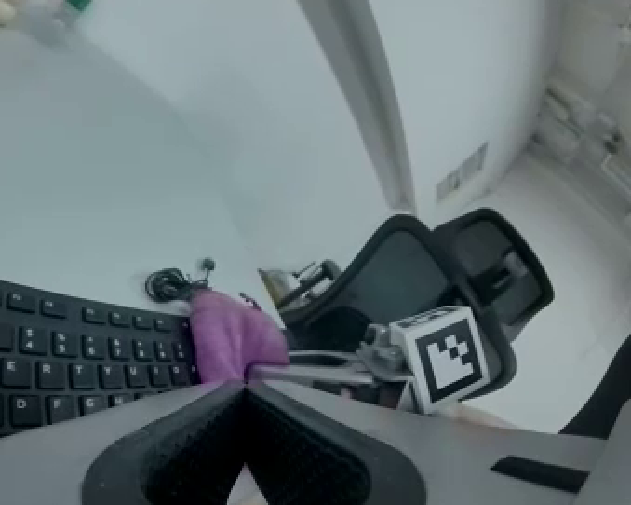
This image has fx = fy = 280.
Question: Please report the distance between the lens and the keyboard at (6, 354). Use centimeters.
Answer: 7.9 centimeters

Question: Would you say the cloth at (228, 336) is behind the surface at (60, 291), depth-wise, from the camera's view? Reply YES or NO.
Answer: YES

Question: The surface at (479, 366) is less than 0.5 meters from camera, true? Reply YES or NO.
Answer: YES

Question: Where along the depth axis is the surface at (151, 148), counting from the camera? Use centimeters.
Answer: 43.5 centimeters

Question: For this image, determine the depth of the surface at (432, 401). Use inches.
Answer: 7.9 inches

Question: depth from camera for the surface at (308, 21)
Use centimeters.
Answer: 84.4 centimeters

